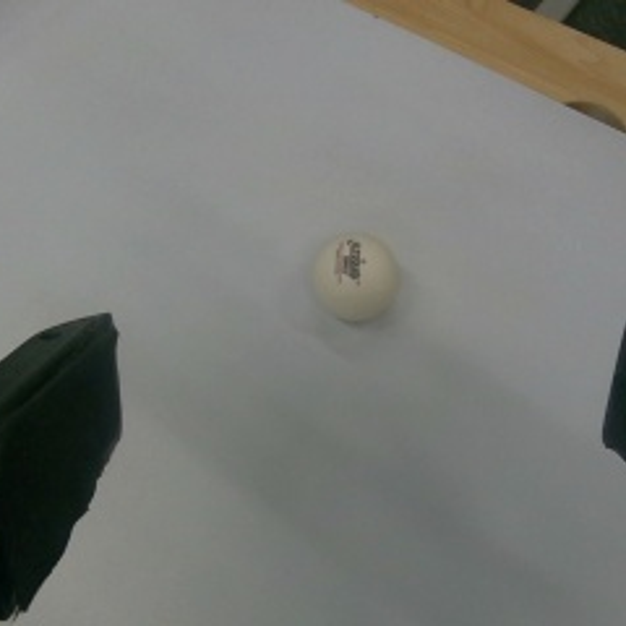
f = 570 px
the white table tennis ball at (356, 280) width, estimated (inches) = 1.4
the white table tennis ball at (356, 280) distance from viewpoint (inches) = 9.5
